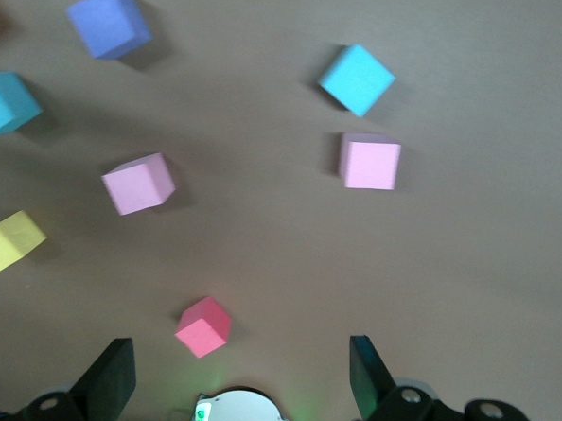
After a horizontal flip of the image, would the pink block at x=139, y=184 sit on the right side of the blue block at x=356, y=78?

yes

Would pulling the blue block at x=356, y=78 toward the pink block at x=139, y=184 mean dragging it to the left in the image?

yes

